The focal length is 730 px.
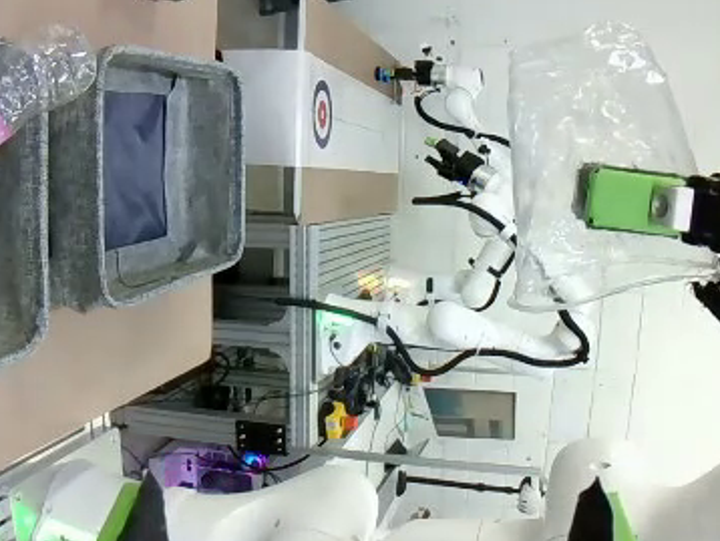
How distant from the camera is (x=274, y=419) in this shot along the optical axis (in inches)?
77.47

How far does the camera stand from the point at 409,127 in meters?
2.991

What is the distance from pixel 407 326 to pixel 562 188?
2002 mm

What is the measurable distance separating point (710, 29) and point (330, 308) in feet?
7.587

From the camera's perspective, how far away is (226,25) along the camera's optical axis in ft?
9.491

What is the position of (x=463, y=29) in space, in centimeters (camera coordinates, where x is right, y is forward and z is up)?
(48.8, 329.1, 113.4)

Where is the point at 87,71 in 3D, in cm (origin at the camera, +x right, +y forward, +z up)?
(-17.8, 44.7, 13.3)

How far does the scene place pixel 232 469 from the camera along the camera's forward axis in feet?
7.684

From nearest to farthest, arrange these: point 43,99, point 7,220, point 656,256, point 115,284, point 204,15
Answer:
point 656,256 < point 43,99 < point 7,220 < point 115,284 < point 204,15

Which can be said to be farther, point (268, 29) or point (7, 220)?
point (268, 29)

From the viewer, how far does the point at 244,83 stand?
1.729 m

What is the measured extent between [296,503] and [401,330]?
1458 mm

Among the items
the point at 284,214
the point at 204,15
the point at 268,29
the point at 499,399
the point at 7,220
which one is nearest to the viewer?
the point at 7,220

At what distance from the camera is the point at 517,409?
3.153 m

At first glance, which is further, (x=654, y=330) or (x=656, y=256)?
(x=654, y=330)

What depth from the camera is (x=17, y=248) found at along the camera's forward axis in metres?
0.497

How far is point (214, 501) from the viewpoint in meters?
0.810

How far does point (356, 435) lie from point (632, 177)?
1.952 m

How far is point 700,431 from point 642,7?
197.3 centimetres

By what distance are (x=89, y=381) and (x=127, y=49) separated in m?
0.327

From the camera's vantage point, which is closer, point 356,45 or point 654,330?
point 356,45

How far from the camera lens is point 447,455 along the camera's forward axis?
3.115 m

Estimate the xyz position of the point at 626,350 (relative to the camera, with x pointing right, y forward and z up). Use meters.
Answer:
(1.217, 3.174, -0.354)
